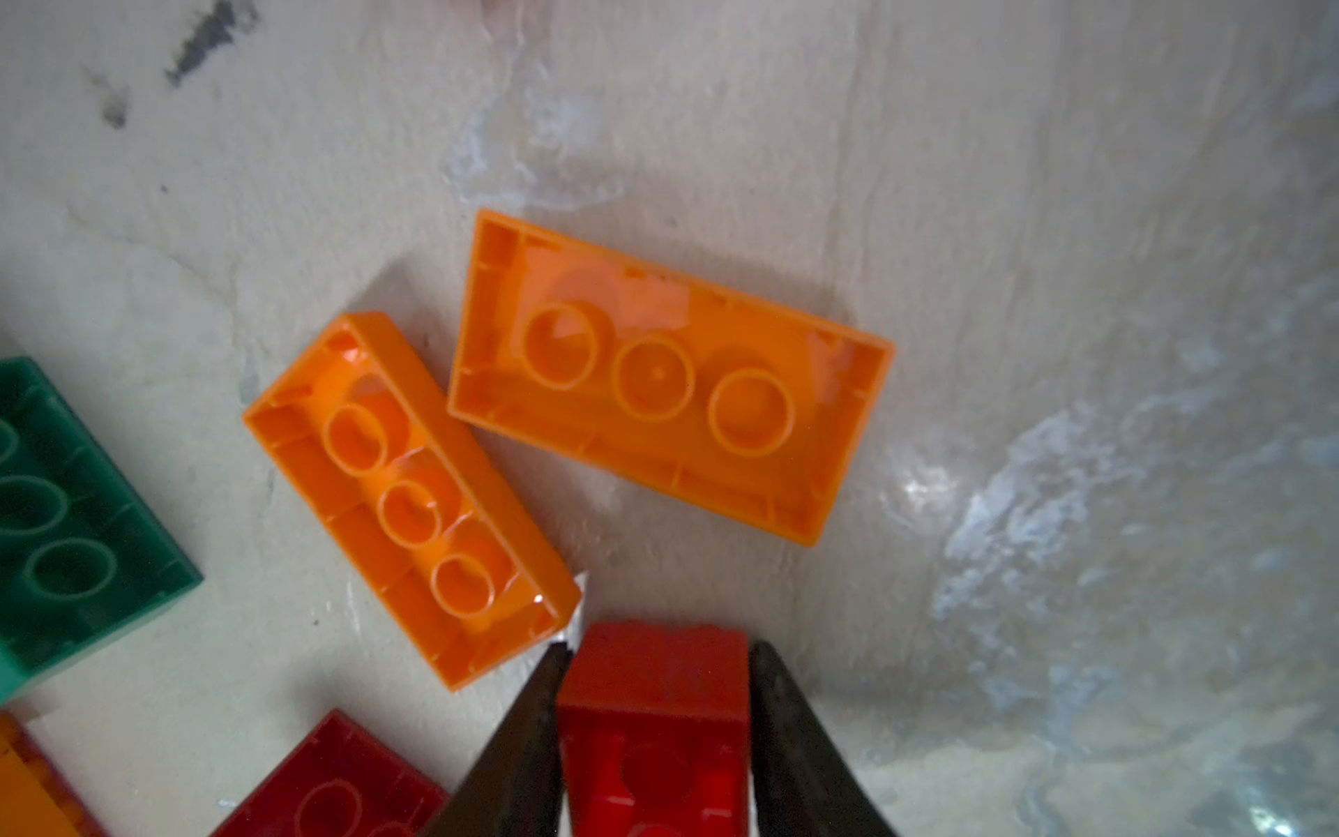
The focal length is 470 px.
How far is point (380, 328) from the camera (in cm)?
8.4
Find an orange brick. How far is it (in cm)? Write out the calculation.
Location: (402, 486)
Opposite edges: (304, 353), (525, 647)
Span in the image = √((525 - 304)² + (647 - 353)²) = 368 px
Actual span ≈ 6.4 cm
Depth = focal length × actual span / span in the image = 470 × 6.4 / 368 = 8.2 cm
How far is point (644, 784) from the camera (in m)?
0.076
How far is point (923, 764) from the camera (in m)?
0.096
